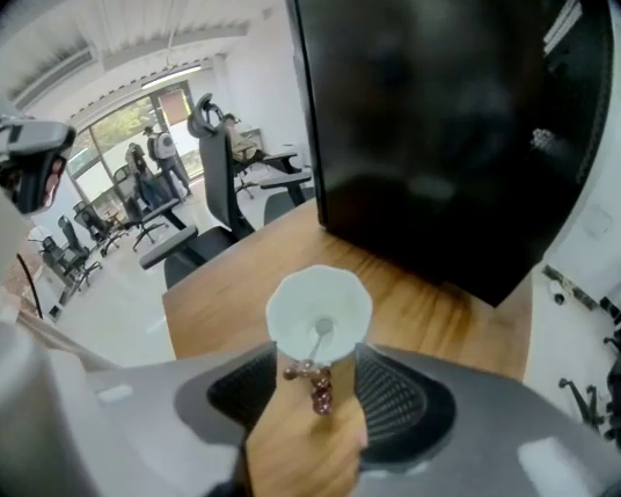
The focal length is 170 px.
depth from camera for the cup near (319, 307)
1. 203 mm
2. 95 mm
1. 203 mm
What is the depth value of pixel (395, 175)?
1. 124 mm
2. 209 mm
2. 209 mm
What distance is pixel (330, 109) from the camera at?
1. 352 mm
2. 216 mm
2. 216 mm
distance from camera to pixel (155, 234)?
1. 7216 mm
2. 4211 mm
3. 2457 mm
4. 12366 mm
3. 2457 mm
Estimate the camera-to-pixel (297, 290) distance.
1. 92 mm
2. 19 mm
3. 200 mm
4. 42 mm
3. 200 mm
